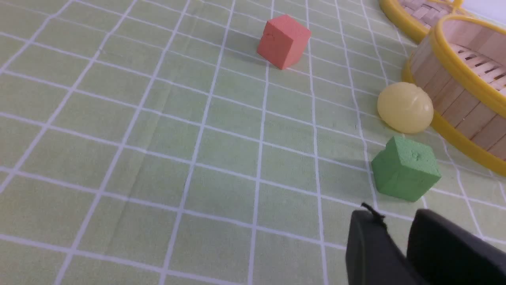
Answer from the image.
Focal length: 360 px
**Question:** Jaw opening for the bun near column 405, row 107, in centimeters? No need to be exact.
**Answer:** 6 cm

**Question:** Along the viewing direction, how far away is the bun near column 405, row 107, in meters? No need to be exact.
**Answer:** 0.34 m

